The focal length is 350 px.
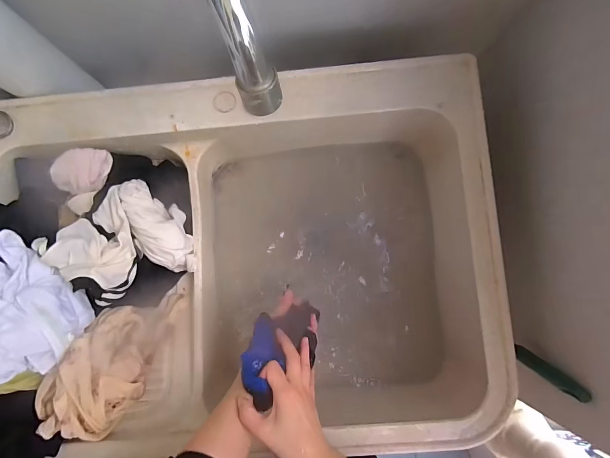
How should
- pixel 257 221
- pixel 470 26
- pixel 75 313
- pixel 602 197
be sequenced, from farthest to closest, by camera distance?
pixel 257 221 → pixel 470 26 → pixel 75 313 → pixel 602 197

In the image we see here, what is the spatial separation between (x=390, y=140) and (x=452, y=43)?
197mm

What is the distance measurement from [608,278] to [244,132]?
0.622m

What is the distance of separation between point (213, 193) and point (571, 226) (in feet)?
1.951

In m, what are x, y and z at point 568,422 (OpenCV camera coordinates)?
(0.385, 0.284, 0.524)

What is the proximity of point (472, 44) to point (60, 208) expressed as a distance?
0.785 m

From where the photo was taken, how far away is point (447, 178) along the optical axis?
0.595m

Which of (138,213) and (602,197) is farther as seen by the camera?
(138,213)

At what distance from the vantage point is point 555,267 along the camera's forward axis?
0.537 metres

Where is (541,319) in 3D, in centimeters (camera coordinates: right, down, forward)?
(37.3, 14.4, 56.5)

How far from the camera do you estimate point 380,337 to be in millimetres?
676

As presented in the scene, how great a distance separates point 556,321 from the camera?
53.6 centimetres

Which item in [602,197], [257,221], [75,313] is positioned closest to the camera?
[602,197]

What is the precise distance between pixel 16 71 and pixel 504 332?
2.703ft

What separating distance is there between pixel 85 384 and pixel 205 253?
26.2 cm

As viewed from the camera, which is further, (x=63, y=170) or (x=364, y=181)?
(x=364, y=181)

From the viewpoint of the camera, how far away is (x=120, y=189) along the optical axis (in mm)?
567

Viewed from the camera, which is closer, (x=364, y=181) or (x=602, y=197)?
(x=602, y=197)

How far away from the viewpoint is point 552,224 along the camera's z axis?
54.0 centimetres

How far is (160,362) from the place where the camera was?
57.7 cm

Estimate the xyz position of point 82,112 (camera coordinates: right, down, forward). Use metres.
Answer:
(-0.370, -0.194, 0.560)

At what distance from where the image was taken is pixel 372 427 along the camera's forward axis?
530 mm

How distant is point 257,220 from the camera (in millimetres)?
759
